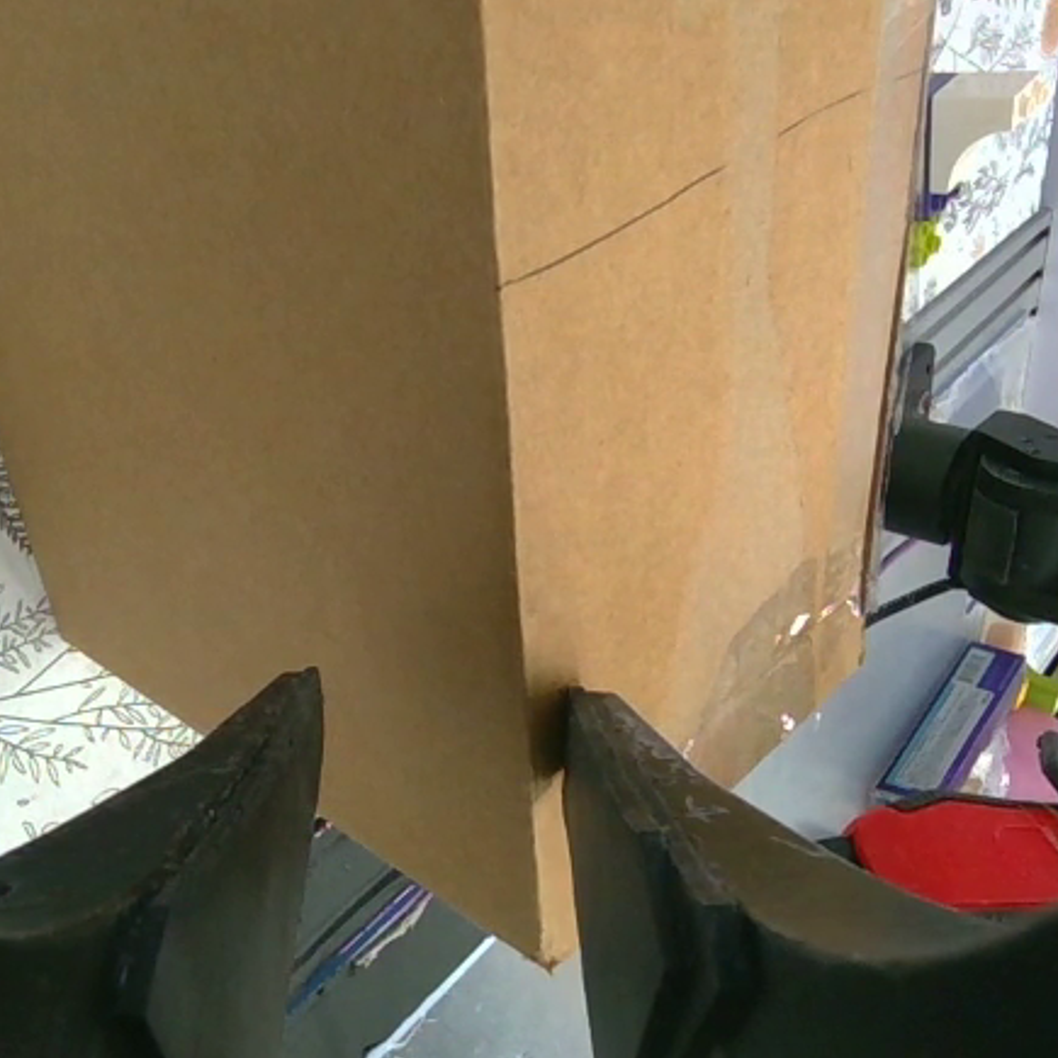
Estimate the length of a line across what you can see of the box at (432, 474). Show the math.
Real span ≈ 18.3 cm
Opposite edges: (13, 474), (876, 474)
Span in the image = 876 - 13 = 863 px
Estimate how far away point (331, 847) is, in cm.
36.7
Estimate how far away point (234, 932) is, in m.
0.088
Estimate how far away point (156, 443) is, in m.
0.180
